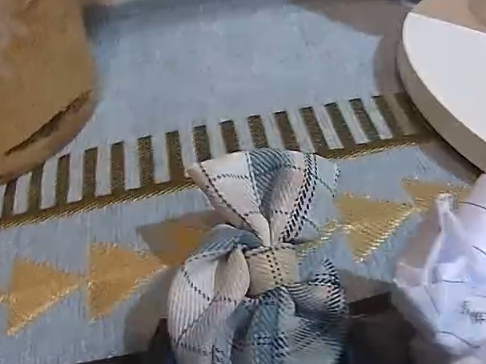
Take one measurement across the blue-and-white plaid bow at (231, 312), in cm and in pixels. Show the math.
Actual size ≈ 4.1 cm
Edge pixels: (166, 311), (345, 316)
Apparent size = √((345 − 166)² + (316 − 311)²) = 179 px
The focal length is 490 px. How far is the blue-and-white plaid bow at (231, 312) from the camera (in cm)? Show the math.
Distance = focal length × actual size ÷ apparent size = 490 × 4.1 ÷ 179 = 11.2 cm
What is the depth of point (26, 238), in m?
0.151
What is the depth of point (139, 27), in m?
0.227
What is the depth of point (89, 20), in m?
0.222
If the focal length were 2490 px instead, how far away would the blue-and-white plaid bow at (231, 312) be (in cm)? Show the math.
Distance = focal length × actual size ÷ apparent size = 2490 × 4.1 ÷ 179 = 57.0 cm
